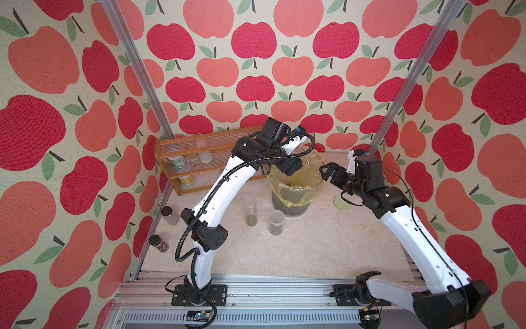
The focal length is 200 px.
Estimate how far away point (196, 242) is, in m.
0.56
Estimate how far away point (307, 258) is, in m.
0.84
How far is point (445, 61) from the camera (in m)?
0.75
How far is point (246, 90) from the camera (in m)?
0.98
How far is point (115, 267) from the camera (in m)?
0.71
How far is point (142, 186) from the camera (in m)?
0.91
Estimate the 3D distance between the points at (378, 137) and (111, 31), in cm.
132.6
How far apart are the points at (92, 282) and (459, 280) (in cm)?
97.9
